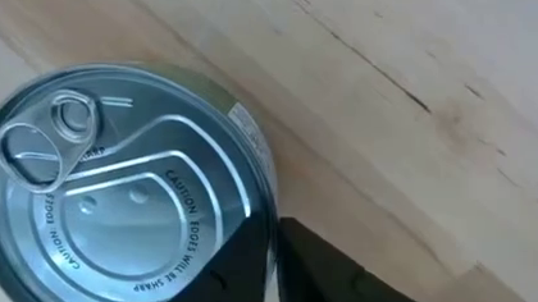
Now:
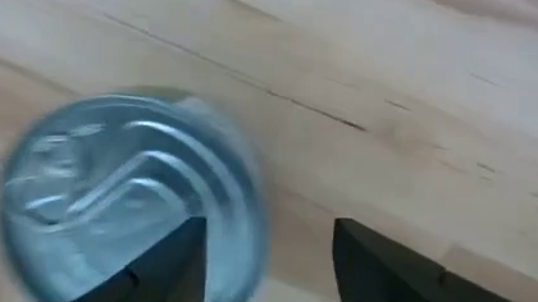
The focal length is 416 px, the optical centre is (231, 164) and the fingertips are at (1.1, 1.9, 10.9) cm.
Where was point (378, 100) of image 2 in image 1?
[456, 81]
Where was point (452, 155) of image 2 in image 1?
[510, 164]
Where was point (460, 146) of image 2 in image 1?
[521, 155]
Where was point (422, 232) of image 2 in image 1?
[449, 240]
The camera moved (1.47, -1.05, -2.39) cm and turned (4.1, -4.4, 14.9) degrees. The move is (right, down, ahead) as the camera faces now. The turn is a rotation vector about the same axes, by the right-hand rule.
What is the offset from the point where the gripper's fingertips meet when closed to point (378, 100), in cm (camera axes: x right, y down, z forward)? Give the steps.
Same point in image 1: (456, 81)
Lens distortion: small
Corrected for the turn = (456, 81) rotated by (-4.1, 4.4, -14.9) degrees = (468, 48)
Parallax in x = 468 − 378 = 90 px
Pixels from centre = 468 − 231 = 237 px
Depth = (focal length × move right − pixels from centre × move ahead) / parallax = (416 × 1.47 − 237 × (-2.39)) / 90 = (611.52 − (-566.43)) / 90 = 1177.95 / 90 = 13.1 cm
Right of the camera = (x − centre x) × depth / focal length = (378 − 231) × 13.1 / 416 = 4.6 cm
Down from the camera = (y − centre y) × depth / focal length = (100 − 164) × 13.1 / 416 = -2.0 cm
From the fingertips = (right, down, depth) − fingertips = (4.6, -2.0, 13.1) − (1.1, 1.9, 10.9) = (3.5, -3.9, 2.2) cm
Between the fingers? no
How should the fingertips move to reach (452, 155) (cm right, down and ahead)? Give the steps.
Same point in image 1: (510, 164)
Lens distortion: small
Corrected for the turn = (510, 164) rotated by (-4.1, 4.4, -14.9) degrees = (551, 114)
Parallax in x = 551 − 452 = 99 px
Pixels from centre = 551 − 231 = 320 px
Depth = (focal length × move right − pixels from centre × move ahead) / parallax = (416 × 1.47 − 320 × (-2.39)) / 99 = (611.52 − (-764.8)) / 99 = 1376.32 / 99 = 13.9 cm
Right of the camera = (x − centre x) × depth / focal length = (452 − 231) × 13.9 / 416 = 7.4 cm
Down from the camera = (y − centre y) × depth / focal length = (155 − 164) × 13.9 / 416 = -0.3 cm
From the fingertips = (right, down, depth) − fingertips = (7.4, -0.3, 13.9) − (1.1, 1.9, 10.9) = (6.3, -2.2, 3.0) cm
Between the fingers? no
